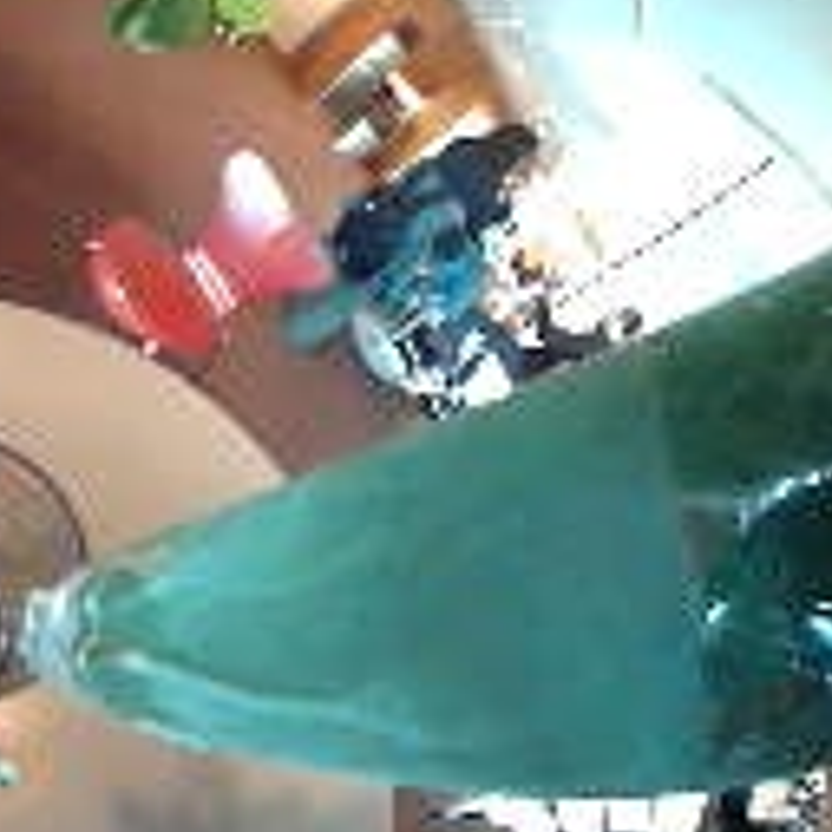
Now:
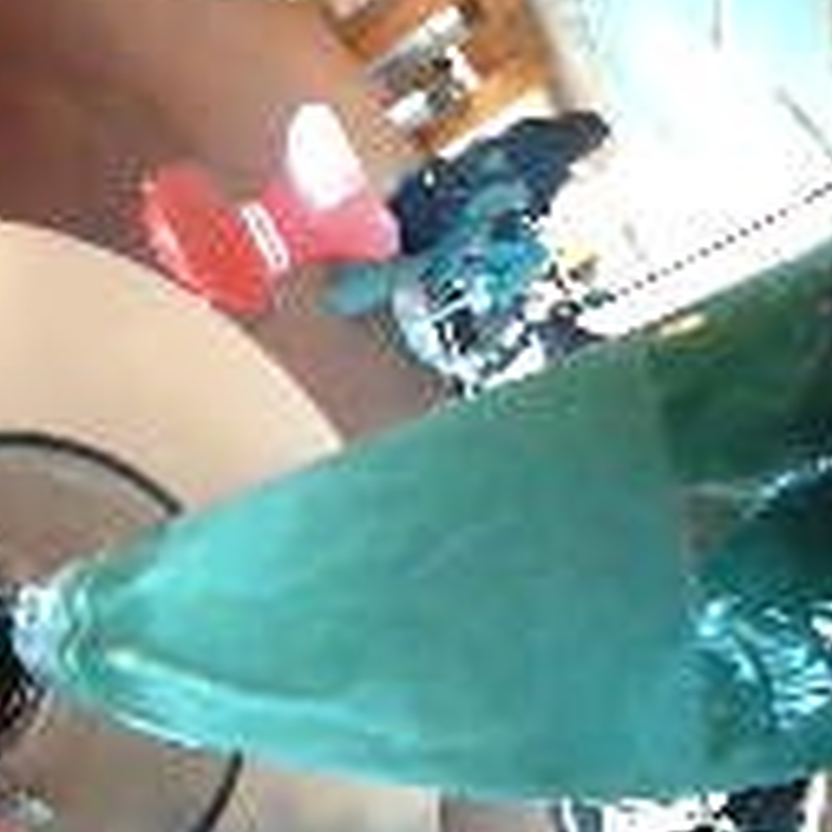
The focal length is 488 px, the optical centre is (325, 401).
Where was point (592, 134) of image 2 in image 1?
[521, 146]
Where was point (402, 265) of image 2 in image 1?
[353, 291]
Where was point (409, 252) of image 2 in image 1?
[357, 278]
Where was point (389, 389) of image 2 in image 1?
[347, 417]
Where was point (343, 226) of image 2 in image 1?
[281, 263]
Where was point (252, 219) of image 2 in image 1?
[195, 265]
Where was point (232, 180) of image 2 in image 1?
[176, 229]
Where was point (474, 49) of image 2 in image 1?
[416, 72]
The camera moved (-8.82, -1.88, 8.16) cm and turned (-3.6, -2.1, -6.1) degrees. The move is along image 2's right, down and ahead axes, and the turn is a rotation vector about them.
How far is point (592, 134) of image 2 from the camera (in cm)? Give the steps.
In image 1: (521, 146)
Lens distortion: too large to triangulate
Depth: about 180.6 cm
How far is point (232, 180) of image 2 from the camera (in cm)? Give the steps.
In image 1: (176, 229)
Lens distortion: too large to triangulate
Depth: about 214.9 cm
